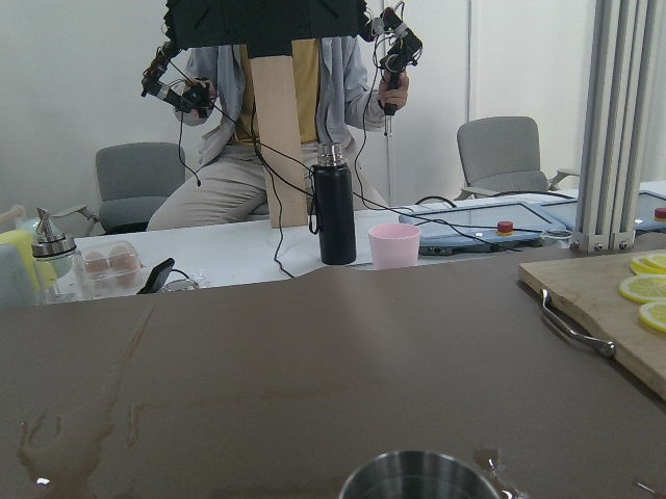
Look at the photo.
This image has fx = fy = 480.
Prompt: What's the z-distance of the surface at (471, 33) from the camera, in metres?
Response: About 2.379 metres

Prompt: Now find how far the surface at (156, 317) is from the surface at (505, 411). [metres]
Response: About 0.376 metres

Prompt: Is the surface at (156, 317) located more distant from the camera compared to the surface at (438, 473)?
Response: Yes

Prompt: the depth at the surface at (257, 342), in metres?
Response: About 0.470 metres

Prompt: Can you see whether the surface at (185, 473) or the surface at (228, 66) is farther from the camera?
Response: The surface at (228, 66)

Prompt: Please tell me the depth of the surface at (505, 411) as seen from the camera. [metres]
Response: About 0.349 metres

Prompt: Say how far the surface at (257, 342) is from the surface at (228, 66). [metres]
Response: About 1.266 metres

